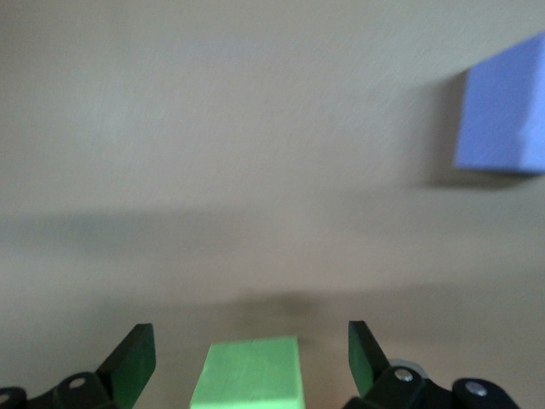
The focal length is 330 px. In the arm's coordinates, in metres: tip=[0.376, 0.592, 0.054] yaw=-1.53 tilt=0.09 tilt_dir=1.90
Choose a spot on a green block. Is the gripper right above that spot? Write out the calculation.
Green block: pixel (249, 373)
Spot straight below the gripper: (264, 282)
Offset right in the picture ≈ -0.002 m
Offset up in the picture ≈ -0.023 m
Picture right, in the arm's axes = (cos(yaw), sin(yaw)) = (cos(-1.53), sin(-1.53)) = (0.041, -0.999)
Picture up, in the arm's axes = (-sin(yaw), cos(yaw)) = (0.999, 0.041)
Move = offset right × picture right + offset up × picture up = -0.002 × (0.041, -0.999) + (-0.023) × (0.999, 0.041) = (-0.023, 0.001) m
Goal = tip + move = (0.376, 0.592) + (-0.023, 0.001) = (0.353, 0.593) m
Length of the move = √((-0.023)² + 0.001²) = 0.023 m
Lined up (within 0.02 m)? 0.023 ≥ 0.02, so no
